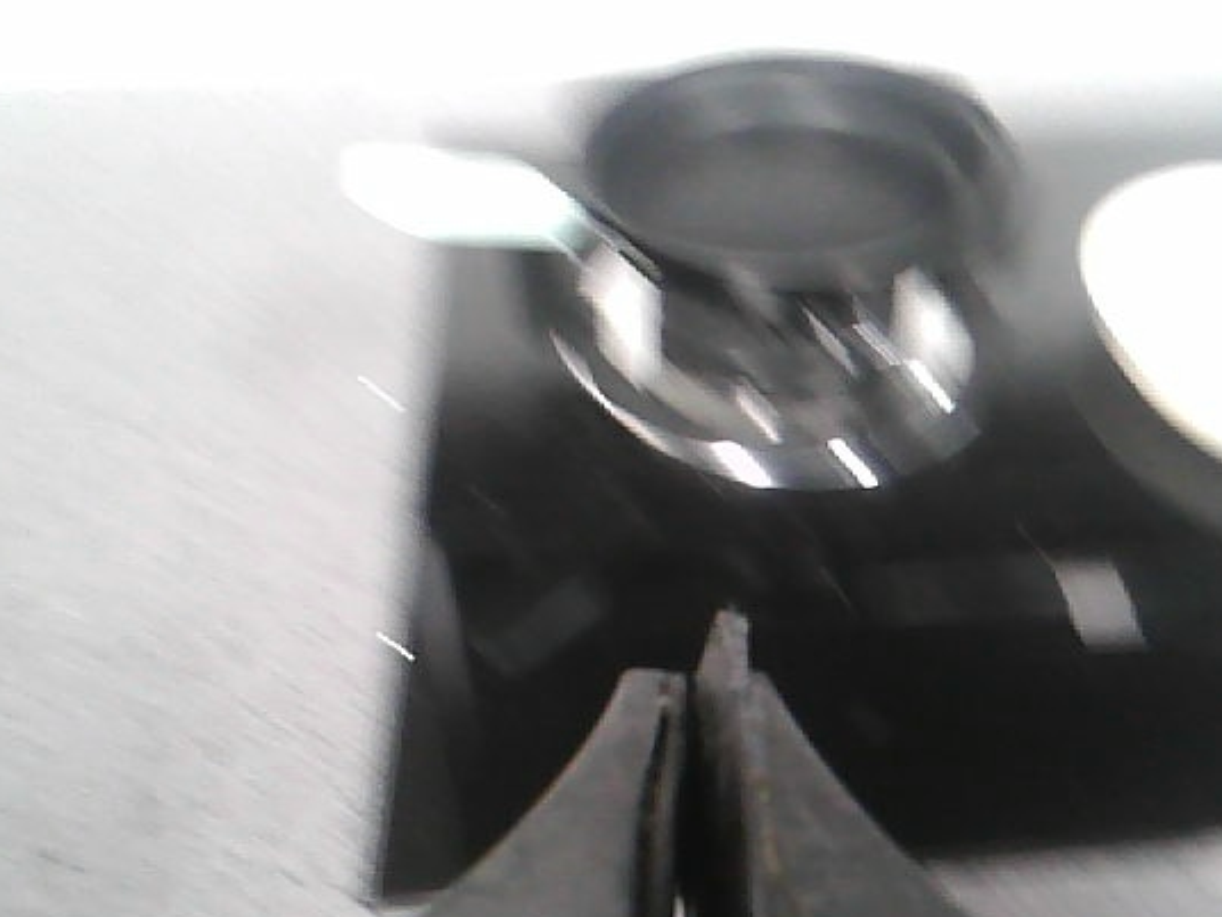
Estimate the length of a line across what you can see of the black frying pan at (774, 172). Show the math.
Physical size ≈ 15.5 cm
Opposite edges: (587, 174), (1006, 174)
Size in pixels = 1006 − 587 = 419 px
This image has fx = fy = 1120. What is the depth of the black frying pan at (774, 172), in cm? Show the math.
Distance = focal length × physical size ÷ size in pixels = 1120 × 15.5 ÷ 419 = 41.4 cm
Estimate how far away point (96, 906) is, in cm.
30.1
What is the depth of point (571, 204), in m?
0.363
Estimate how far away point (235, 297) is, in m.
0.500
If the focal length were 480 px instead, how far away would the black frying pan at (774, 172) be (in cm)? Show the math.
Distance = focal length × physical size ÷ size in pixels = 480 × 15.5 ÷ 419 = 17.8 cm
